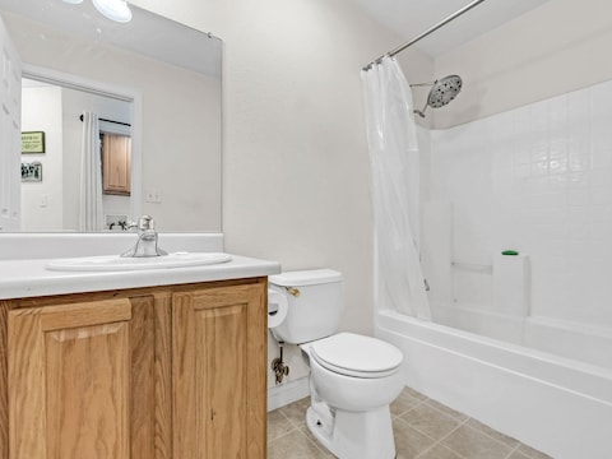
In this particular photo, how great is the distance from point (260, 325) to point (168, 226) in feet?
2.30

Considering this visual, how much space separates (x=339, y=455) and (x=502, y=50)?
2.67 m

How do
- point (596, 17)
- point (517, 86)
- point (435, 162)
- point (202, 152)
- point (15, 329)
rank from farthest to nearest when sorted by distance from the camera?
point (435, 162) > point (517, 86) > point (596, 17) > point (202, 152) > point (15, 329)

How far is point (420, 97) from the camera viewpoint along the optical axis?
2475 mm

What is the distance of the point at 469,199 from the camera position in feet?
7.77

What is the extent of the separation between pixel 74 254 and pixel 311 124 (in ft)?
4.26

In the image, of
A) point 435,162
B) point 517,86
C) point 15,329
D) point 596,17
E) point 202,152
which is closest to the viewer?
point 15,329

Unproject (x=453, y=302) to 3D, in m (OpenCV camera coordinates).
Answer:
(1.15, 0.57, 2.42)

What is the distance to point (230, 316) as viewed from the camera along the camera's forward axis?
0.93 metres

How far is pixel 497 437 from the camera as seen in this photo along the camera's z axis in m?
1.39

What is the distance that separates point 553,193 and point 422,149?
3.14ft

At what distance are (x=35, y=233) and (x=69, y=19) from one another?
0.82 metres

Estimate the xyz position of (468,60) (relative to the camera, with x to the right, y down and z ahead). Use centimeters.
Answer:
(125, -129, 237)

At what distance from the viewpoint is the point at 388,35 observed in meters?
2.22

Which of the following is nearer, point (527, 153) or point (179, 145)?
point (179, 145)

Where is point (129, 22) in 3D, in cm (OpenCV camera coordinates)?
(-73, -87, 135)

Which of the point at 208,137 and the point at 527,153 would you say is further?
the point at 527,153

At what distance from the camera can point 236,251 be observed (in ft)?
5.13

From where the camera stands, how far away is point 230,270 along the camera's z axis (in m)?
0.93

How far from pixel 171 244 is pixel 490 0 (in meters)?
2.34

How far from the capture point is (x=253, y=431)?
991 mm

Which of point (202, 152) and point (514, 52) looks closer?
point (202, 152)

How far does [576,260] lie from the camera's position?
182 cm
